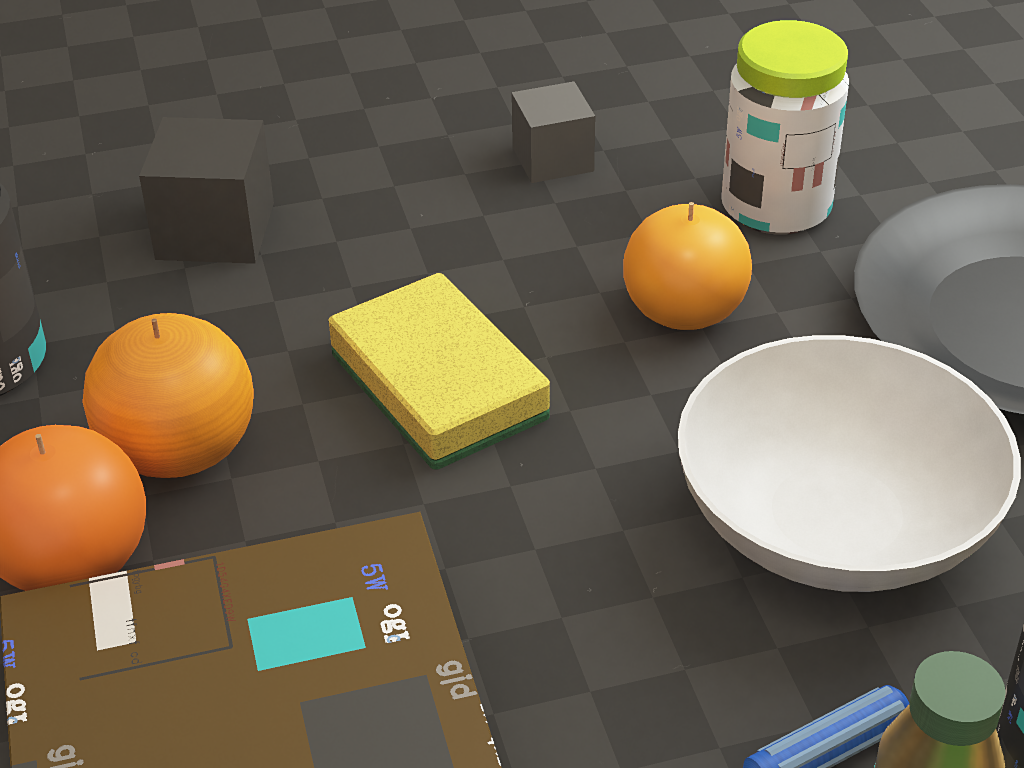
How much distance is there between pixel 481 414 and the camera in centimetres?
85.4

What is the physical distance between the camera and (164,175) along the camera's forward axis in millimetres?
950

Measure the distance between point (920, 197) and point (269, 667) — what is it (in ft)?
1.647

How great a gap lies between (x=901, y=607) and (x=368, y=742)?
254 millimetres

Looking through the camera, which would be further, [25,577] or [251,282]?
[251,282]

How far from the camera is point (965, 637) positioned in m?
0.778

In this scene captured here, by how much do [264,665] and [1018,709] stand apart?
30.3 centimetres

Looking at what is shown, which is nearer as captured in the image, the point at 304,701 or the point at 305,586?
the point at 304,701

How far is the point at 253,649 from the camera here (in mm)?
736

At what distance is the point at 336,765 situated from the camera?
0.691m

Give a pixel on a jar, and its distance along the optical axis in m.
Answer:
(785,126), 0.942 m

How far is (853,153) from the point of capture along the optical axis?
3.466 ft

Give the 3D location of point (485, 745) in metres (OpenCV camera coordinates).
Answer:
(-0.011, 0.144, 0.697)

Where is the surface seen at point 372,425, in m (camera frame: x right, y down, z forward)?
(-0.070, 0.021, 0.885)

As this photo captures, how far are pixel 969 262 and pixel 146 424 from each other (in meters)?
0.458

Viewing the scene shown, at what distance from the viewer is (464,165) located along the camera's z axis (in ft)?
3.454

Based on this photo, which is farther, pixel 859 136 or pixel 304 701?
pixel 859 136

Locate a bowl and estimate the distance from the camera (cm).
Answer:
(847, 461), 85.5 cm

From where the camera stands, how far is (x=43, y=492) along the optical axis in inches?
29.85
